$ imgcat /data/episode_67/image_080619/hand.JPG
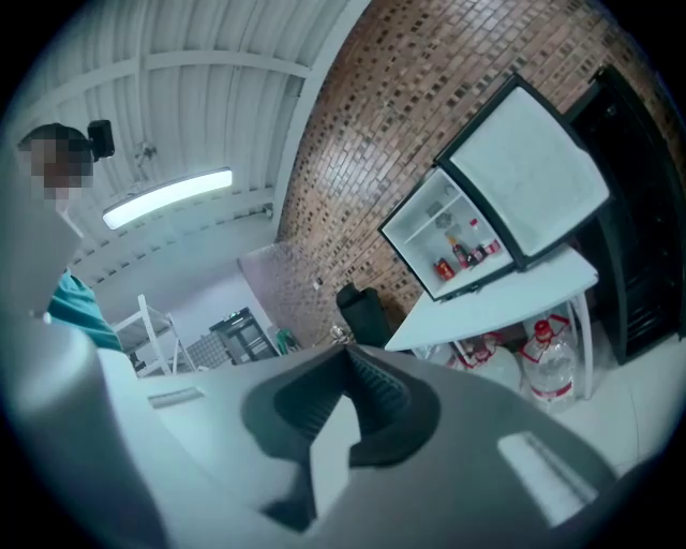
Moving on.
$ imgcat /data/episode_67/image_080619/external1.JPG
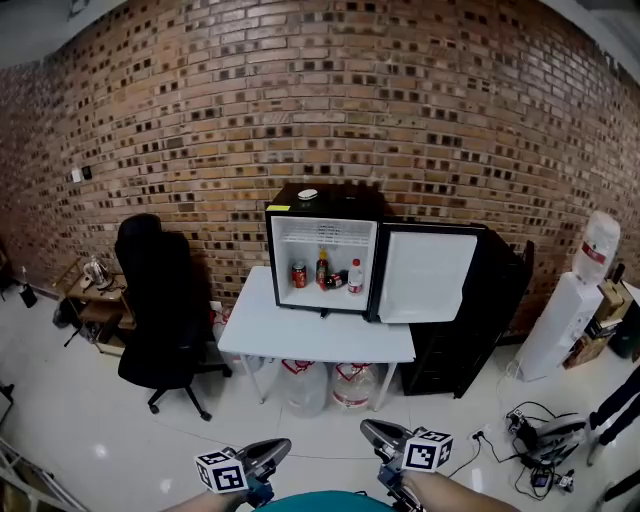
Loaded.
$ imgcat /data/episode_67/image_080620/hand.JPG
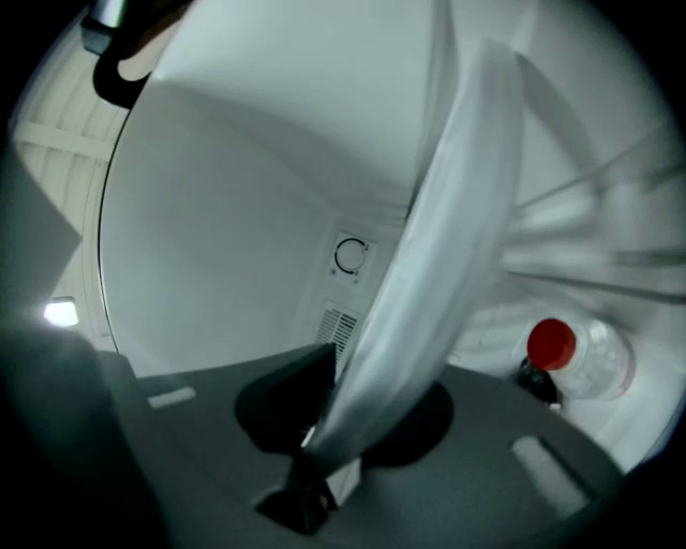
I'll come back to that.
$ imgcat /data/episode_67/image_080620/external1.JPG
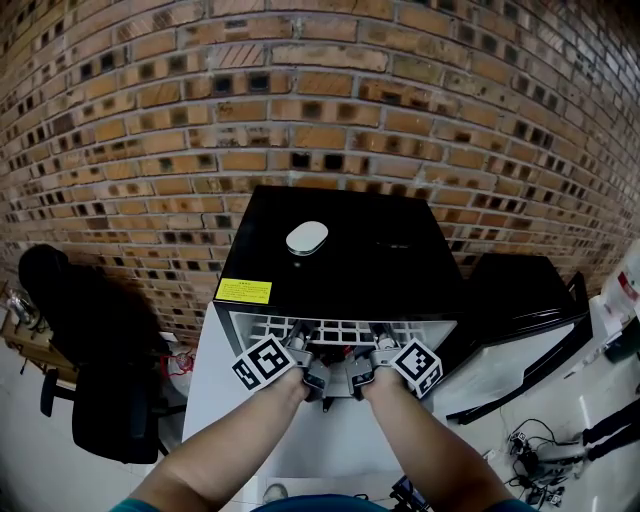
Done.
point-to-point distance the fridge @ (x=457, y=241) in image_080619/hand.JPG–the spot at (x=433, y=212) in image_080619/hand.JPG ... 176 millimetres
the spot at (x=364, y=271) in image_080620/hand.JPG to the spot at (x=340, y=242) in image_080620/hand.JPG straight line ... 45 millimetres
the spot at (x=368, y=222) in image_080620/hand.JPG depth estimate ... 178 millimetres
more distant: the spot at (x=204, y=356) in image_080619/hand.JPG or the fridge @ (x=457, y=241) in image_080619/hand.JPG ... the spot at (x=204, y=356) in image_080619/hand.JPG
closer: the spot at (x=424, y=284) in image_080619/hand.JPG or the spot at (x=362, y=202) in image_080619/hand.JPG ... the spot at (x=424, y=284) in image_080619/hand.JPG
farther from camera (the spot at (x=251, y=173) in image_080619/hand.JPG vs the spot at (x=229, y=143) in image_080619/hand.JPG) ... the spot at (x=251, y=173) in image_080619/hand.JPG
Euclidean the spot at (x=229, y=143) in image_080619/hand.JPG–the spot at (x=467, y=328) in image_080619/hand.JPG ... 2155 millimetres
